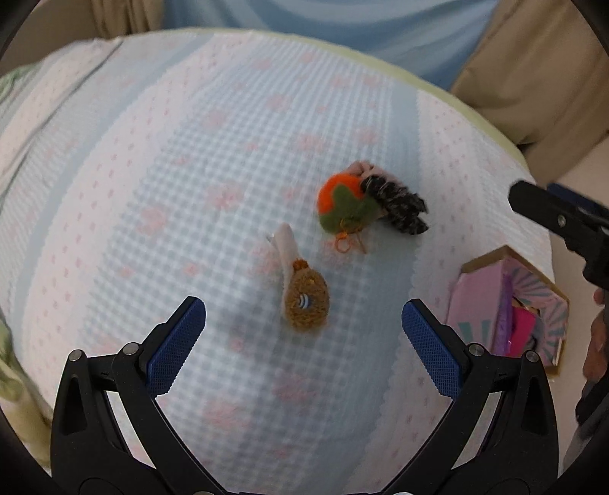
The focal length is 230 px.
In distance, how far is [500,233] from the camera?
0.365 meters

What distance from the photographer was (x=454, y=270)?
0.310 m

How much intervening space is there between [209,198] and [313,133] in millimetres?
193

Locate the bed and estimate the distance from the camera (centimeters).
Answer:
(190,190), 27.6 centimeters

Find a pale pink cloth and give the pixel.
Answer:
(360, 168)

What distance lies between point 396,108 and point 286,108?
251mm

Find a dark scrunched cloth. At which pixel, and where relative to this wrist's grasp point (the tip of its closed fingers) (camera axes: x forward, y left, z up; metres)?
(398,204), offset (0.150, -0.121, 0.077)

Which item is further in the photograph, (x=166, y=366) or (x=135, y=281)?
(x=135, y=281)

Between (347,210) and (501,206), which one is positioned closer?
(347,210)

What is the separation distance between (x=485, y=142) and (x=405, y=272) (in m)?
0.543

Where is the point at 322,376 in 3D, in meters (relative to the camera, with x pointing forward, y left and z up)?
(0.228, -0.021, -0.155)

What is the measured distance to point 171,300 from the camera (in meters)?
0.226

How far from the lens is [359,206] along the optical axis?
10.83 inches

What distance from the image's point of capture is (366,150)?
1.174ft

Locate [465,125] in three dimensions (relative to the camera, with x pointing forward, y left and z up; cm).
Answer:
(48.7, -45.5, 31.3)

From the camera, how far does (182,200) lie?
0.269m

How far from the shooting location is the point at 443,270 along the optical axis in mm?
306

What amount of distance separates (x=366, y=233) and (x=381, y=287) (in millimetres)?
74

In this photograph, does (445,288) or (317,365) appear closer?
(317,365)

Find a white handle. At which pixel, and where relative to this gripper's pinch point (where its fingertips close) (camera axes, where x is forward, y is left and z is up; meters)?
[287, 244], offset (0.139, 0.018, 0.026)

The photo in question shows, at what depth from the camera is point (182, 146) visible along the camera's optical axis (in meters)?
0.298
